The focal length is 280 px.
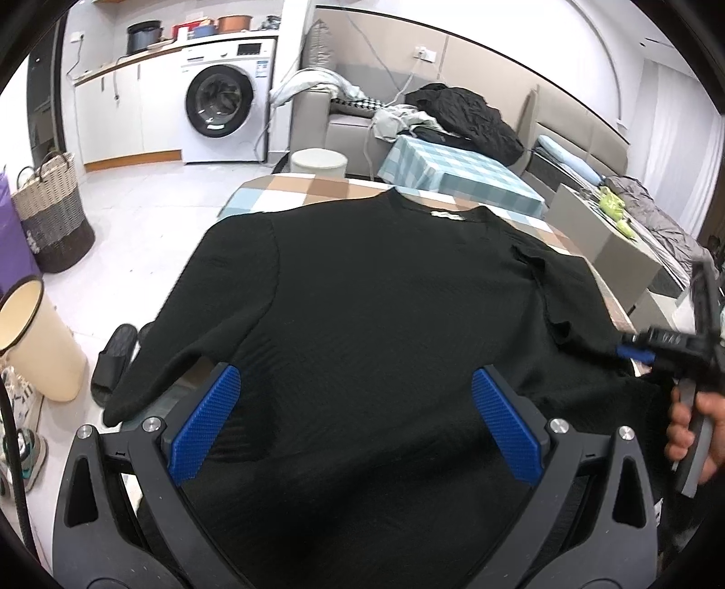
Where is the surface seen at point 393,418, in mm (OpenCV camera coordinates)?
(32, 106, 206)

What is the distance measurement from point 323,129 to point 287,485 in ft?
6.237

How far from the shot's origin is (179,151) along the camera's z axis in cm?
187.5

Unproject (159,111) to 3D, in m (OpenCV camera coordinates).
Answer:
(-1.661, -1.500, 1.581)

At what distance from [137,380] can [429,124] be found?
180.6 centimetres

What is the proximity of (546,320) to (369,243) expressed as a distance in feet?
0.903

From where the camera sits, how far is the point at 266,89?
156.0 cm

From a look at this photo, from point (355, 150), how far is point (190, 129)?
1.362 meters

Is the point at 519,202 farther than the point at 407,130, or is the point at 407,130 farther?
the point at 407,130

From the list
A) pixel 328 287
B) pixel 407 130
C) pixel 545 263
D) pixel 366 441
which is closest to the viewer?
pixel 366 441

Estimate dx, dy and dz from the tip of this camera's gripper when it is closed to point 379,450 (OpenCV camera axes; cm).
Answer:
(1.9, 8.4, 4.8)

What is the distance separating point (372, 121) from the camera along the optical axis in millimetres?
1527

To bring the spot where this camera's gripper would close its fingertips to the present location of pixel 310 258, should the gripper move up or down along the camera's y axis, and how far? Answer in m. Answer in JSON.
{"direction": "up", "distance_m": 0.071}

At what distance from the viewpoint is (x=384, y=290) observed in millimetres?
318

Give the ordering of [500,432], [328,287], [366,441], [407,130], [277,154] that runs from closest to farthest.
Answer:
[500,432], [366,441], [328,287], [407,130], [277,154]

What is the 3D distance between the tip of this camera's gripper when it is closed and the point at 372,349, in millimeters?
127

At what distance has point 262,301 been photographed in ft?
0.918

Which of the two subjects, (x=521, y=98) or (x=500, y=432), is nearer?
(x=500, y=432)

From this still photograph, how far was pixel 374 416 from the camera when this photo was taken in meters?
0.207

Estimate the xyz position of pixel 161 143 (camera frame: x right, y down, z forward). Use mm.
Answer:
(-1709, -1274, 1780)

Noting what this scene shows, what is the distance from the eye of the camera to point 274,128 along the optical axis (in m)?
1.802

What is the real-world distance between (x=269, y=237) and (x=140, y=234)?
1.309 m

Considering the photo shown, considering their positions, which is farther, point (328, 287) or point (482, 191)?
point (482, 191)

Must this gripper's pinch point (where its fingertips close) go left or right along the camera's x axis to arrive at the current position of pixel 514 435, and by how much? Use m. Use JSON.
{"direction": "right", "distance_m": 0.056}

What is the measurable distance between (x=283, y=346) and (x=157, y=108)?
261.5 cm

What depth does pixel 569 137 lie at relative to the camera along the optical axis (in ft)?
6.776

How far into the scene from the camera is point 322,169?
4.715ft
